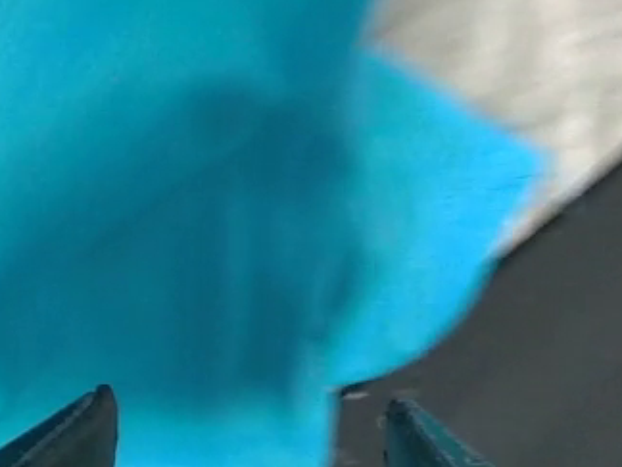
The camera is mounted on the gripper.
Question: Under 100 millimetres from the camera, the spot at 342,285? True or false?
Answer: False

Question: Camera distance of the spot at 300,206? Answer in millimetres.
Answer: It's 192 millimetres away.

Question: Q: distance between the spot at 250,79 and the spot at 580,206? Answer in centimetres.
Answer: It comes to 12.1 centimetres.

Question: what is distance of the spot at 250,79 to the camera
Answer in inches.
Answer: The camera is 7.0 inches from the spot at 250,79.

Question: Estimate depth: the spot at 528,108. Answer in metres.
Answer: The depth is 0.226 metres.

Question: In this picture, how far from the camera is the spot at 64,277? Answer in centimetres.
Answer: Somewhere near 16.7 centimetres.

